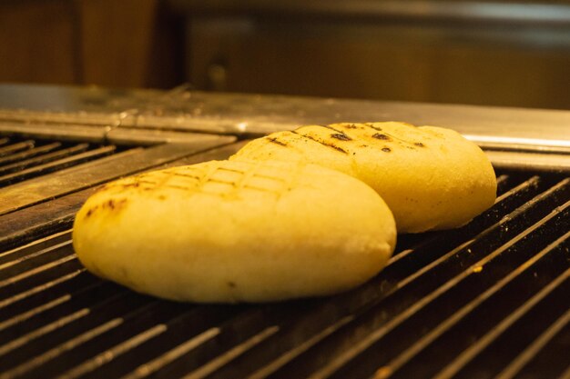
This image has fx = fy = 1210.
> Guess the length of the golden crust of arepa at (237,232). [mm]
Around 110 mm long.
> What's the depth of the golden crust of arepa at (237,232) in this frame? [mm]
Maybe 405 mm.
